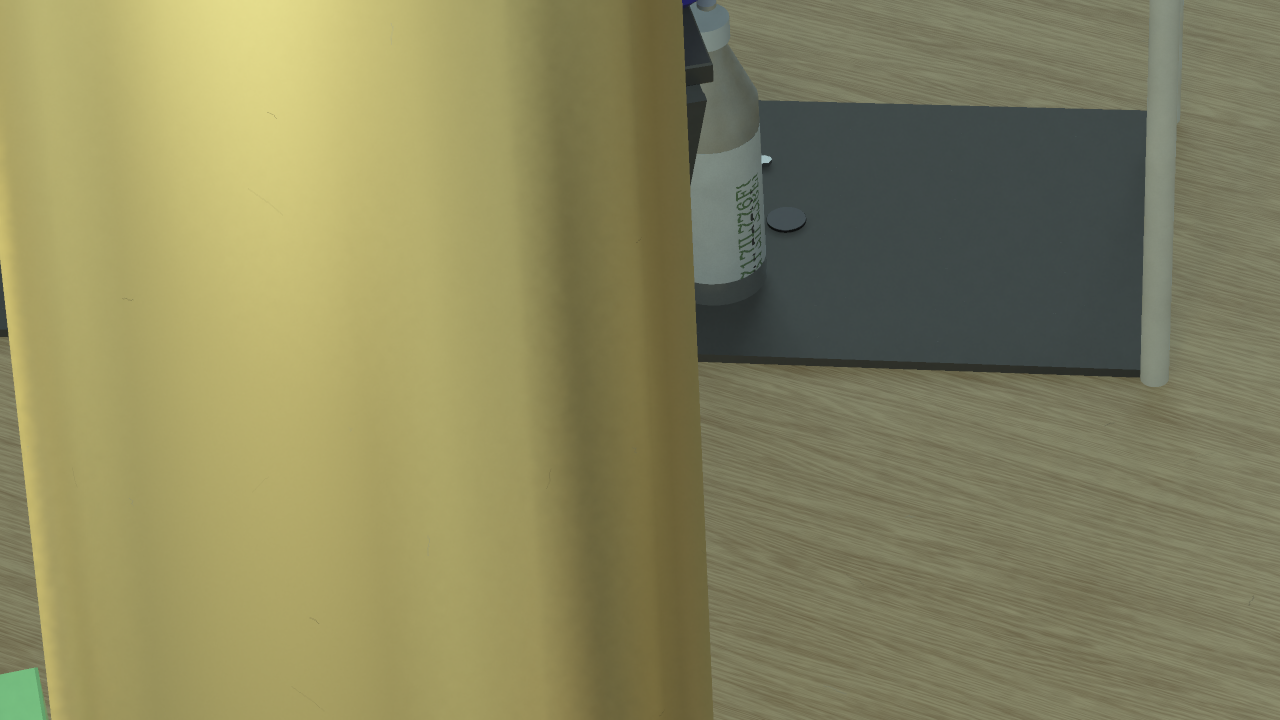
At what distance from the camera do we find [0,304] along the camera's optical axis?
222.7 cm

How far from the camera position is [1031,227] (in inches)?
87.65

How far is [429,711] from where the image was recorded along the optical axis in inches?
16.98

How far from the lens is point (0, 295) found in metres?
2.234

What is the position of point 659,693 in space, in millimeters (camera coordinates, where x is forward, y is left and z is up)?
(449, -2, -38)

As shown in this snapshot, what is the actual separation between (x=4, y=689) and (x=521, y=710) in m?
0.534

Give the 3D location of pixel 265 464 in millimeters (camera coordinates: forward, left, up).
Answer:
(421, 40, -11)

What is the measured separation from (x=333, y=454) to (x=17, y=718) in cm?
54.0

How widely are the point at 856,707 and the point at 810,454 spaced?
198 millimetres

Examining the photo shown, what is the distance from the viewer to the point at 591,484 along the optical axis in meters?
0.433

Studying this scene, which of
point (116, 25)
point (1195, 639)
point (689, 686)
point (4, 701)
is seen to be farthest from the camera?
point (1195, 639)

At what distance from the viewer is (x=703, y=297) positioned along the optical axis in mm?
2184

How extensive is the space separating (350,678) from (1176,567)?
5.254 ft

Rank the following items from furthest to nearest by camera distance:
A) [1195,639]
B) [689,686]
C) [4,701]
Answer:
[1195,639], [4,701], [689,686]

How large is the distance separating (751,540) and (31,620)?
1.233ft

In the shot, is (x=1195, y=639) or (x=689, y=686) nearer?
(x=689, y=686)

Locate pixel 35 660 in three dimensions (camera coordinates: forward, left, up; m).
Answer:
(1.995, 0.309, -0.154)

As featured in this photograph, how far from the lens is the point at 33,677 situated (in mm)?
952

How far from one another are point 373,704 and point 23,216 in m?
0.066

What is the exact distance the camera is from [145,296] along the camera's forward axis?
41.8cm

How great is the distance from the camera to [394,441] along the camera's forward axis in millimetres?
419

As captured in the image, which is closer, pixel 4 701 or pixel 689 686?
pixel 689 686
